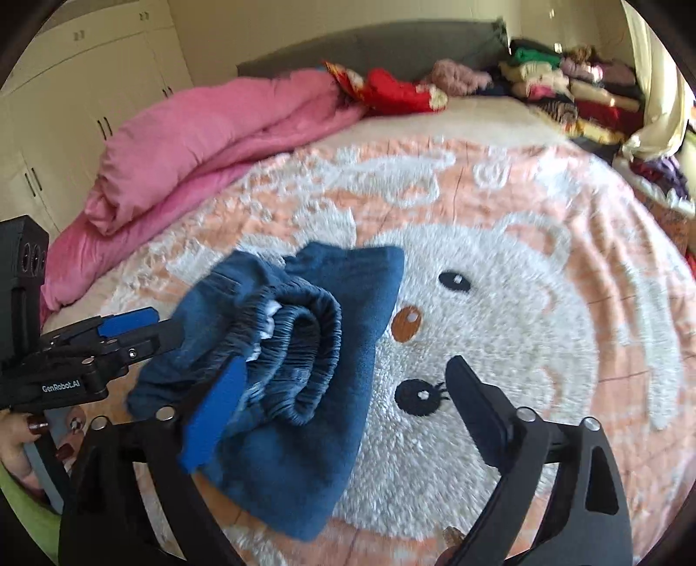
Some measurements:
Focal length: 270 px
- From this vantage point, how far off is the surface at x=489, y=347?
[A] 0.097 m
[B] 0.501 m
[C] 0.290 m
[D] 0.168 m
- D
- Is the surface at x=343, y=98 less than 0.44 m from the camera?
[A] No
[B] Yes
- A
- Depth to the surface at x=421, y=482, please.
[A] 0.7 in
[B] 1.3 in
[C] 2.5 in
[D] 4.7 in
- D
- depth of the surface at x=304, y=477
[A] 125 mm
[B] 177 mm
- A
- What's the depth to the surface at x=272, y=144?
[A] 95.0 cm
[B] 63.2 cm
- B
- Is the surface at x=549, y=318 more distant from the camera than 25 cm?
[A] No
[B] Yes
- A
